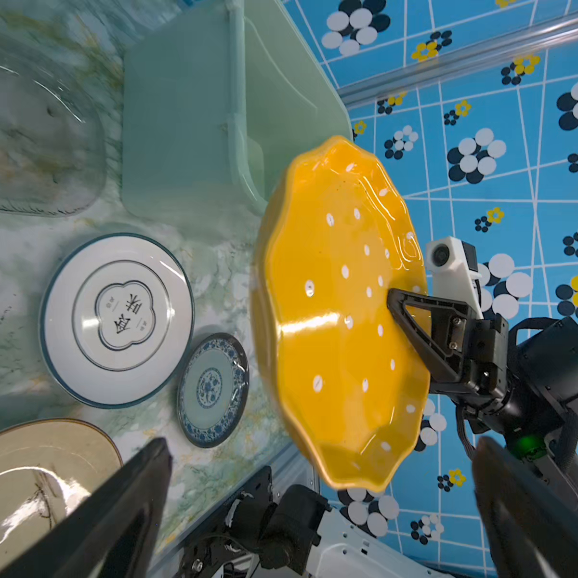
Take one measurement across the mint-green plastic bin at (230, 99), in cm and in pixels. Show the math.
Actual size ≈ 32.2 cm
Edge pixels: (122, 181), (317, 63)
Size in the image = √((317 - 122)² + (181 - 63)²) = 228 px
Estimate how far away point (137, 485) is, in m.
0.08
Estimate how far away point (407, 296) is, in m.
0.26
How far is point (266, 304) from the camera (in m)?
0.15
